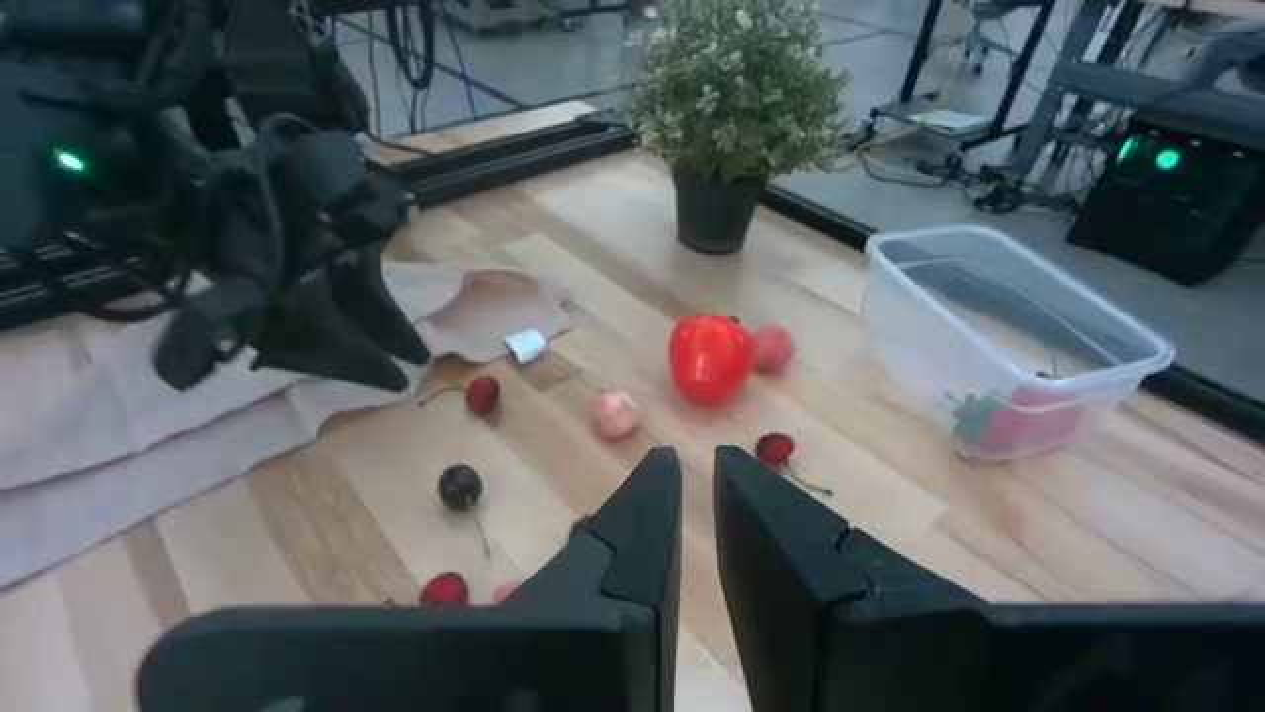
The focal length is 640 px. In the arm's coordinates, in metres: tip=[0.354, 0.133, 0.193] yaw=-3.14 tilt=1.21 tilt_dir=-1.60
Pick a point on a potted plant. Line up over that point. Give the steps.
Potted plant: at (736, 97)
Spot straight below the gripper: below the image
Gap right in the image ≈ 0.069 m
Gap up in the image ≈ 0.402 m
Image right, in the arm's axes = (cos(yaw), sin(yaw)) = (cos(-3.14), sin(-3.14)) = (-1.000, -0.002)
Image up, in the arm's axes = (-sin(yaw), cos(yaw)) = (0.002, -1.000)
Move = gap right × image right + gap up × image up = 0.069 × (-1.000, -0.002) + 0.402 × (0.002, -1.000) = (-0.068, -0.402) m
New position = tip + move = (0.354, 0.133) + (-0.068, -0.402) = (0.286, -0.269) m
Length of the move = √((-0.068)² + (-0.402)²) = 0.408 m
Lined up before moving (within 0.02 m)? 0.408 ≥ 0.02, so no
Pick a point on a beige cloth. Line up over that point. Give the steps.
Beige cloth: at (129, 445)
Spot straight below the gripper: below the image
Gap right in the image ≈ -0.291 m
Gap up in the image ≈ 0.175 m
Image right, in the arm's axes = (cos(yaw), sin(yaw)) = (cos(-3.14), sin(-3.14)) = (-1.000, -0.002)
Image up, in the arm's axes = (-sin(yaw), cos(yaw)) = (0.002, -1.000)
Move = gap right × image right + gap up × image up = -0.291 × (-1.000, -0.002) + 0.175 × (0.002, -1.000) = (0.291, -0.174) m
New position = tip + move = (0.354, 0.133) + (0.291, -0.174) = (0.645, -0.041) m
Length of the move = √(0.291² + (-0.174)²) = 0.339 m
Lined up before moving (within 0.02 m)? 0.339 ≥ 0.02, so no
